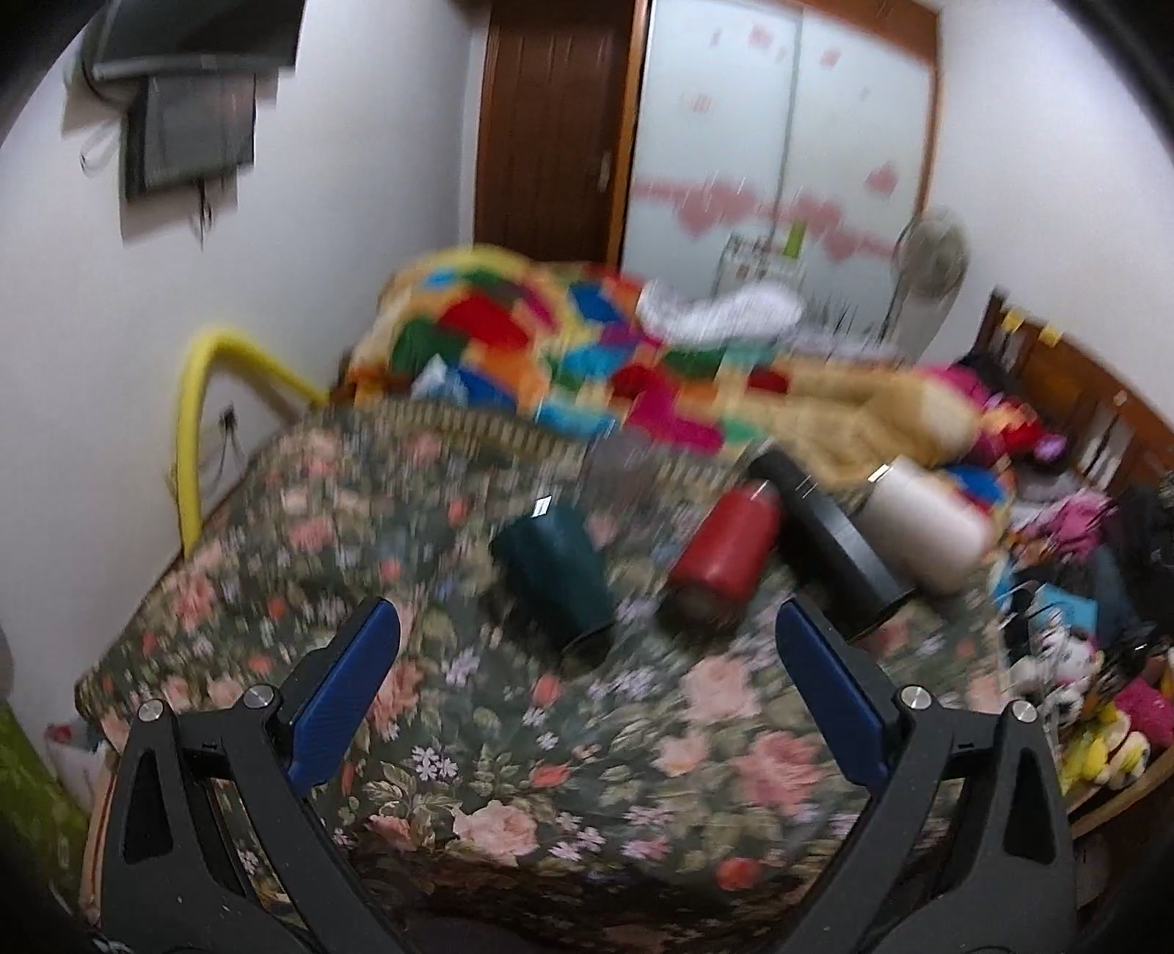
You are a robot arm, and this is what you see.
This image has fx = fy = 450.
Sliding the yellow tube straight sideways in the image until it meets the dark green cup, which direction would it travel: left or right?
Right
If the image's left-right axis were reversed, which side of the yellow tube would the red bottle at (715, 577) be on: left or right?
Left
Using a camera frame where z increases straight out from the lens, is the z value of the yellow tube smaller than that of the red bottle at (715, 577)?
No
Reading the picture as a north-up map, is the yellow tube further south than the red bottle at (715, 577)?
No
